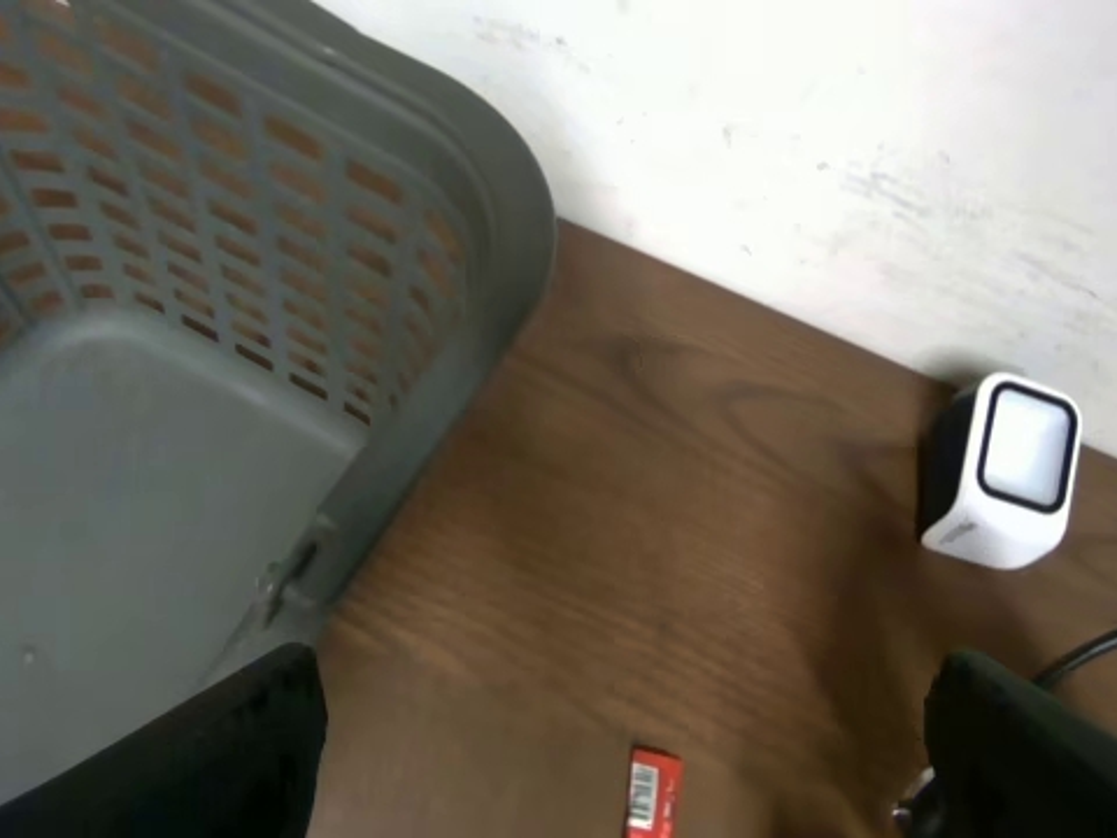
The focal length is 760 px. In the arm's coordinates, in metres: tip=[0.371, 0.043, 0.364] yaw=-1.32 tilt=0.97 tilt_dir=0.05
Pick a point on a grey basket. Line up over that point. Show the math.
Grey basket: pixel (191, 189)
Going straight down, the gripper lands at: (422, 783)
Offset right in the image ≈ -0.149 m
Offset up in the image ≈ 0.248 m
Image right, in the arm's axes = (cos(yaw), sin(yaw)) = (cos(-1.32), sin(-1.32)) = (0.248, -0.969)
Image up, in the arm's axes = (-sin(yaw), cos(yaw)) = (0.969, 0.248)
Move = offset right * image right + offset up * image up = -0.149 * (0.248, -0.969) + 0.248 * (0.969, 0.248) = (0.203, 0.206) m
Goal = tip + move = (0.371, 0.043) + (0.203, 0.206) = (0.574, 0.249) m
Distance to move = sqrt(0.203^2 + 0.206^2) = 0.289 m
Lined up already (within 0.02 m)? 0.289 >= 0.02, so no
